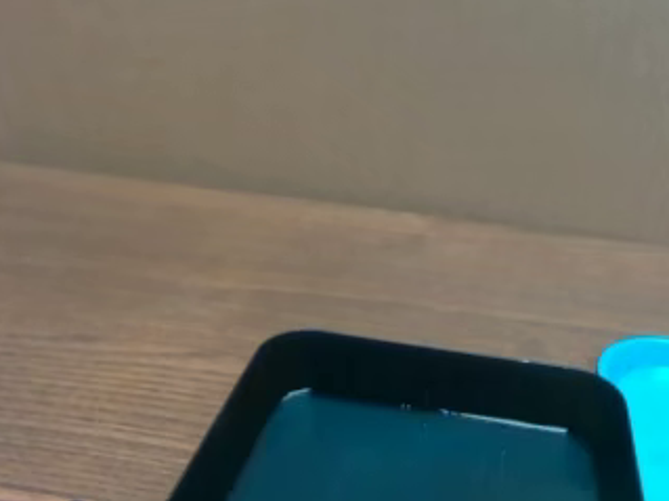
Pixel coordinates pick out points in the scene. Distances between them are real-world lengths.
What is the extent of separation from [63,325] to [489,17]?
388 mm

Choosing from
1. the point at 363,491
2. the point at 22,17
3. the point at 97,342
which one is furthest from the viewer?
the point at 22,17

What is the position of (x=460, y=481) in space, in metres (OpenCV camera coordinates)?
(0.061, 0.112, 0.319)

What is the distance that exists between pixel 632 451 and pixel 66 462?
26.7 centimetres

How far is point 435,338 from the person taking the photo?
1.446 feet

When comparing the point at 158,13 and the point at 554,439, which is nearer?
the point at 554,439

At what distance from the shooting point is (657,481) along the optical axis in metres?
0.32

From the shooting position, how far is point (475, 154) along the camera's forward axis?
59.9cm

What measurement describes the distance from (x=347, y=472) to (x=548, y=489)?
9.8 cm

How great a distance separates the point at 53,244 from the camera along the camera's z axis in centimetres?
54.8

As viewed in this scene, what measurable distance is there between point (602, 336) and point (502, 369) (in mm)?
137

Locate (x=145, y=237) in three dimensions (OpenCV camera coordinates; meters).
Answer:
(-0.145, -0.009, 0.563)

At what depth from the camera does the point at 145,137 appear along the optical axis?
0.68 meters

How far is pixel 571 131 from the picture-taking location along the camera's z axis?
567 millimetres

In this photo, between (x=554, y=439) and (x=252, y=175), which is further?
(x=252, y=175)

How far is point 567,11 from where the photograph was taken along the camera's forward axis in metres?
0.53

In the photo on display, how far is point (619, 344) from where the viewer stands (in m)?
0.40

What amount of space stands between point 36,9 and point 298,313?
15.36 inches

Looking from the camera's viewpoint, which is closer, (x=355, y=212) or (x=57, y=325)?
(x=57, y=325)

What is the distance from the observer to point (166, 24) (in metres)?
0.62

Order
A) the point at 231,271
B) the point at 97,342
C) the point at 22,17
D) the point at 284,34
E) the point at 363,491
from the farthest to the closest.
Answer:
the point at 22,17
the point at 284,34
the point at 231,271
the point at 97,342
the point at 363,491

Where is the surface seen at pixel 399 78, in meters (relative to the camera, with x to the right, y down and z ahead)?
(0.057, -0.146, 0.589)

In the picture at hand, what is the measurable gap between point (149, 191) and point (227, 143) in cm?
8.2
